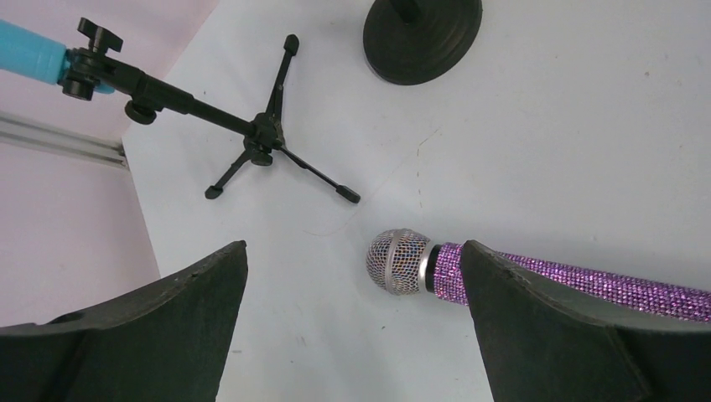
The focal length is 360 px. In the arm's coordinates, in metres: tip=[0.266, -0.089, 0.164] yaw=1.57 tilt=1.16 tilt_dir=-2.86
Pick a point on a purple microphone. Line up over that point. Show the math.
Purple microphone: at (413, 265)
Going straight down, the gripper lands at: (444, 258)
Offset right in the picture ≈ -0.022 m
Offset up in the picture ≈ -0.004 m
Picture right, in the arm's axes = (cos(yaw), sin(yaw)) = (cos(1.57), sin(1.57)) = (0.001, 1.000)
Picture up, in the arm's axes = (-sin(yaw), cos(yaw)) = (-1.000, 0.001)
Move = offset right * picture right + offset up * picture up = -0.022 * (0.001, 1.000) + (-0.004) * (-1.000, 0.001) = (0.004, -0.022) m
Goal = tip + move = (0.266, -0.089) + (0.004, -0.022) = (0.270, -0.111) m
Distance to move = sqrt(0.004^2 + (-0.022)^2) = 0.022 m
Already lined up (within 0.02 m)? 0.022 >= 0.02, so no
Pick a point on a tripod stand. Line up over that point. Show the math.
Tripod stand: at (95, 70)
Going straight down, the gripper lands at: (444, 258)
Offset right in the picture ≈ -0.186 m
Offset up in the picture ≈ 0.125 m
Picture right, in the arm's axes = (cos(yaw), sin(yaw)) = (cos(1.57), sin(1.57)) = (0.001, 1.000)
Picture up, in the arm's axes = (-sin(yaw), cos(yaw)) = (-1.000, 0.001)
Move = offset right * picture right + offset up * picture up = -0.186 * (0.001, 1.000) + 0.125 * (-1.000, 0.001) = (-0.125, -0.186) m
Goal = tip + move = (0.266, -0.089) + (-0.125, -0.186) = (0.141, -0.275) m
Distance to move = sqrt((-0.125)^2 + (-0.186)^2) = 0.224 m
Already lined up (within 0.02 m)? 0.224 >= 0.02, so no
